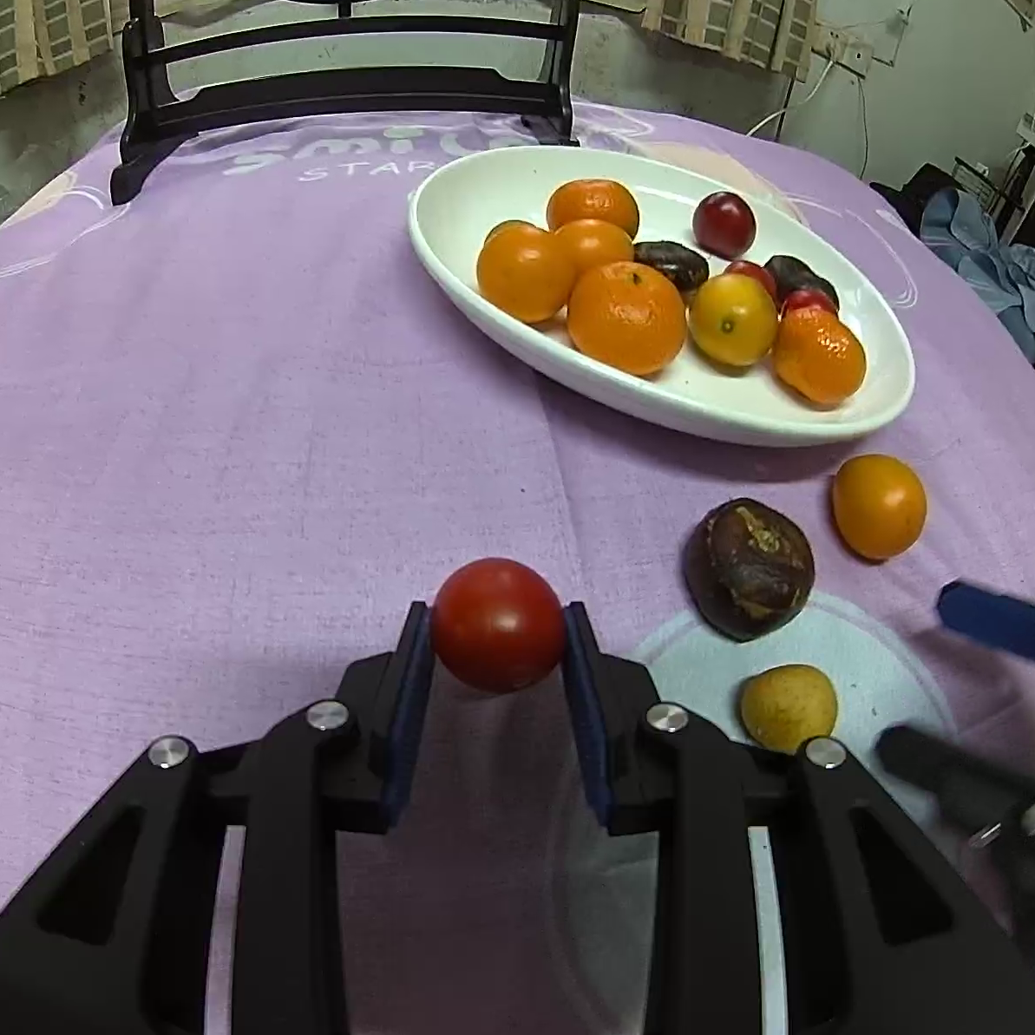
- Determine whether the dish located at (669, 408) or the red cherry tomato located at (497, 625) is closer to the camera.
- the red cherry tomato
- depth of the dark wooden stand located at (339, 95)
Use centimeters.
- ~32.9 centimeters
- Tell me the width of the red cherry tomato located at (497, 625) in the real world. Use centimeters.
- ~2.8 centimeters
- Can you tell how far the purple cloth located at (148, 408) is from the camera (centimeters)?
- ~16.5 centimeters
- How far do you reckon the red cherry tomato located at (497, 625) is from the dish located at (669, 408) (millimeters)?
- ~84 millimeters
